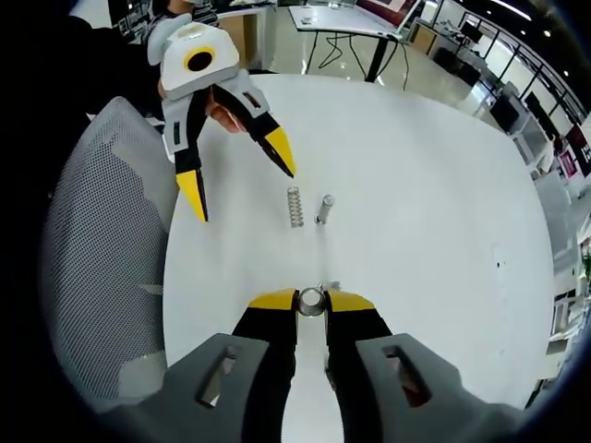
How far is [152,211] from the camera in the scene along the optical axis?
22.5 cm

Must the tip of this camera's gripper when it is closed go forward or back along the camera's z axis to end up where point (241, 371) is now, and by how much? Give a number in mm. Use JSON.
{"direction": "back", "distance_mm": 83}

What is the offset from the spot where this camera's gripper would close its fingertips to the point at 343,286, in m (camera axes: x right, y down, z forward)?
(0.043, 0.026, 0.093)

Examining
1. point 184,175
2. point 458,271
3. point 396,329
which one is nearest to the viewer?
point 184,175

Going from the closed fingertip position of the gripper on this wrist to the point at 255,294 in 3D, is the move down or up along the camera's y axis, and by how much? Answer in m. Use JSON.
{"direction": "down", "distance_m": 0.032}

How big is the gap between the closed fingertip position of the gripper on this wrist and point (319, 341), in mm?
105

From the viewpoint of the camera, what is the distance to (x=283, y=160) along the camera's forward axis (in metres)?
0.176

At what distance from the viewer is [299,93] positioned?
377 millimetres

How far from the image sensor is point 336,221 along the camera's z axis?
25.5cm

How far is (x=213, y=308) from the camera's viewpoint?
0.631 ft

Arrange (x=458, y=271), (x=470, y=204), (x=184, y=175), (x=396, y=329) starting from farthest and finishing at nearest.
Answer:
(x=470, y=204) → (x=458, y=271) → (x=396, y=329) → (x=184, y=175)

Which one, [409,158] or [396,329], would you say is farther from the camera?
[409,158]

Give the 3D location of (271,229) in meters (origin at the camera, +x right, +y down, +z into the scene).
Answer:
(-0.041, 0.021, 0.244)

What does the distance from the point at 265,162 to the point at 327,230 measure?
0.454ft

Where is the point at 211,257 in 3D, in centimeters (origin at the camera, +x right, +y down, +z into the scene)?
(-11.5, 5.5, 22.0)

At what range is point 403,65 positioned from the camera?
1.940 meters

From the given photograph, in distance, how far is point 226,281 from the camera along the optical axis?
8.22 inches

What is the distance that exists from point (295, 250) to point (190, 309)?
0.505ft

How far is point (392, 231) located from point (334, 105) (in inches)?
11.10

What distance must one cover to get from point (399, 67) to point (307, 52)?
1.273 meters

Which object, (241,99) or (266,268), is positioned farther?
(266,268)

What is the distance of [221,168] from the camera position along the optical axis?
27.9 cm

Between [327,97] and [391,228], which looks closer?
[391,228]

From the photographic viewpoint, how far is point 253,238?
236 millimetres

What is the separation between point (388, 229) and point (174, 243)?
298 mm

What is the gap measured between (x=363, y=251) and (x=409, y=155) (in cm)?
22.2

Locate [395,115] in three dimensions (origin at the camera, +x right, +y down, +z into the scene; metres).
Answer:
(0.210, -0.222, 0.373)
